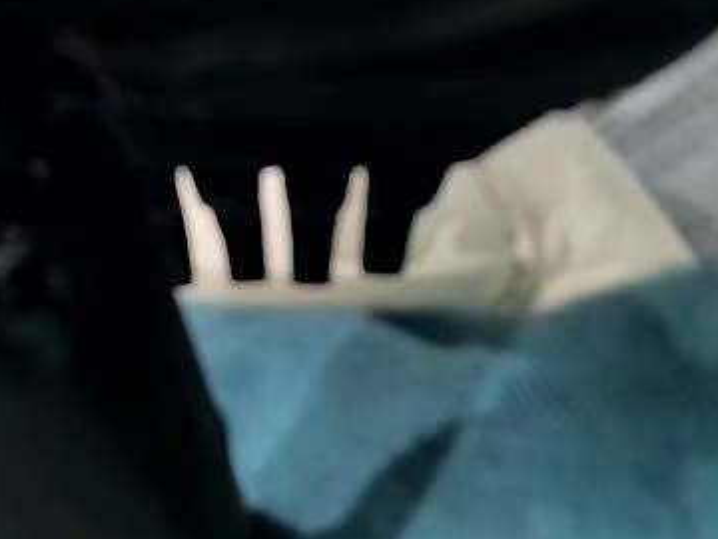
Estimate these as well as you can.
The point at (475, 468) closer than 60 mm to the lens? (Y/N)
N.
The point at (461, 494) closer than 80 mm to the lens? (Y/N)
N.
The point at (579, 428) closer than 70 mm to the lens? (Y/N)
N.
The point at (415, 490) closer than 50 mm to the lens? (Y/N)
N.
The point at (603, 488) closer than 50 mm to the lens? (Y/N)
N.
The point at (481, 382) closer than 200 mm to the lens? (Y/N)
Y.
